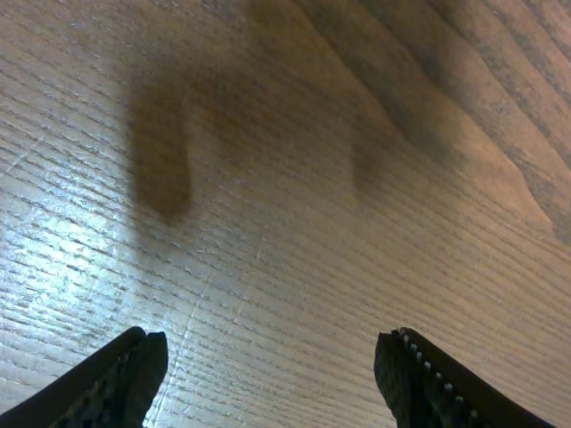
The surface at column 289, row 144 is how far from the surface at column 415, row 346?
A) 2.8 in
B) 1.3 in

A)

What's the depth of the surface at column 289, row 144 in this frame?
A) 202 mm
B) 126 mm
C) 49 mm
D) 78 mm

B)

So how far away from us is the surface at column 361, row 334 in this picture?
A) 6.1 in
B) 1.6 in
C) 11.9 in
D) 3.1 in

A)

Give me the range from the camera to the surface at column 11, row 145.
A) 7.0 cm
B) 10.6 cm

B)

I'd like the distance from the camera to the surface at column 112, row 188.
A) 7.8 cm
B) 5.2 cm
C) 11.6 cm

C)

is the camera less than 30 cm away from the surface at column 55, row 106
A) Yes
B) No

A)

